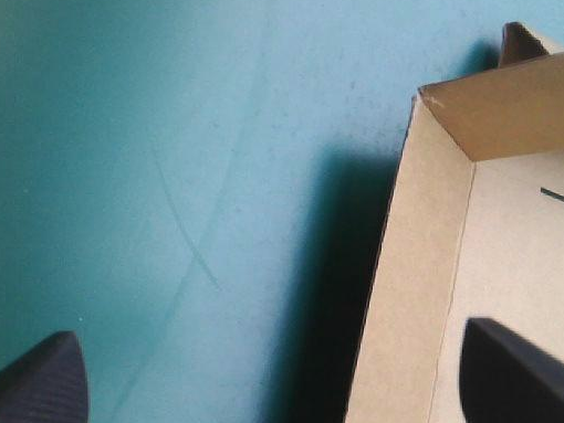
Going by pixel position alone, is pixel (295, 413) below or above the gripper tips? Below
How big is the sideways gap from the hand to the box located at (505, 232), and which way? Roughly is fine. Right 161 millimetres
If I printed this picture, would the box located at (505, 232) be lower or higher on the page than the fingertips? Higher
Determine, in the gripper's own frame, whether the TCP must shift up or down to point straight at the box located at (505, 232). Down
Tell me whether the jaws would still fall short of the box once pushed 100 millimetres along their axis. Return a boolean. True
